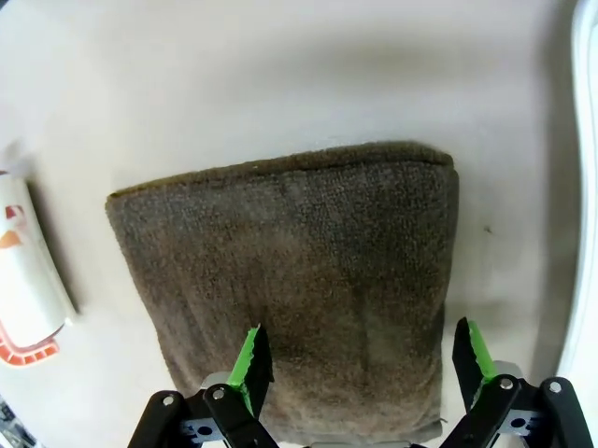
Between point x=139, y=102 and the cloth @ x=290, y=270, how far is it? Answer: I'd say 10.3 centimetres.
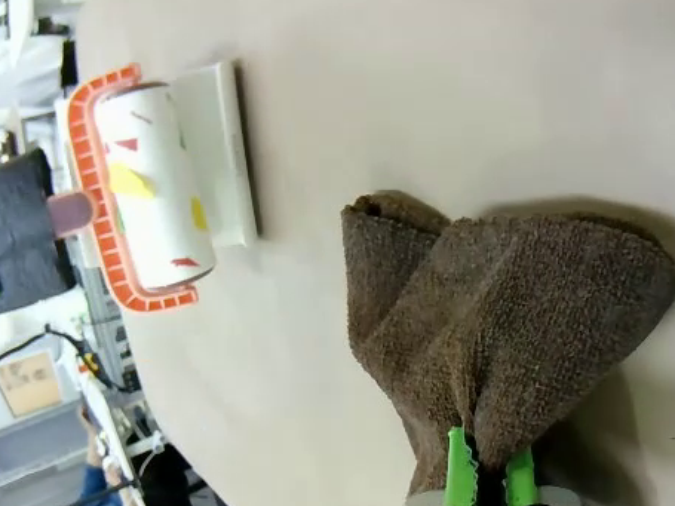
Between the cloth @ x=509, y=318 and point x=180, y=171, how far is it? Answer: I'd say 18.6 centimetres.
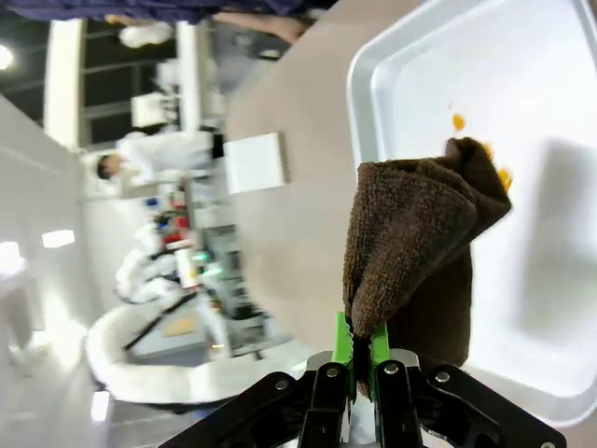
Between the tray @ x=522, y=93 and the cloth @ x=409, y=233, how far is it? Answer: I'd say 19.5 centimetres.
